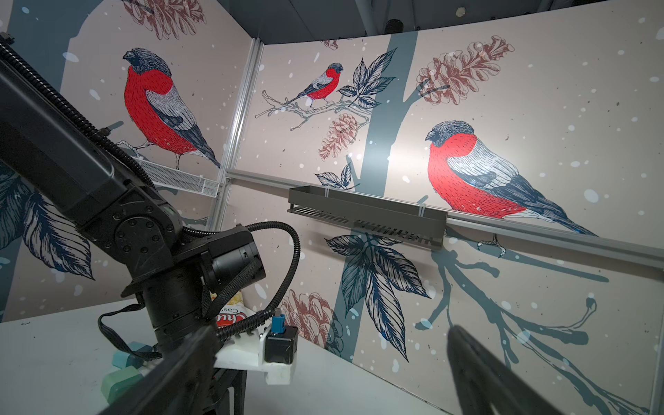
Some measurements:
How far does the spot at (394,146) sit from the spot at (485,313)? (in centimeters) Answer: 47.2 centimeters
How much deeper does the spot at (430,136) sit in the image than the spot at (485,313)? (in centimeters) Answer: 11.5 centimeters
Now find how far the spot at (543,213) is from the spot at (342,380). (in centimeters) Answer: 58.9 centimeters
Range to the spot at (74,51)? (in centimeters) Answer: 54.0 centimeters
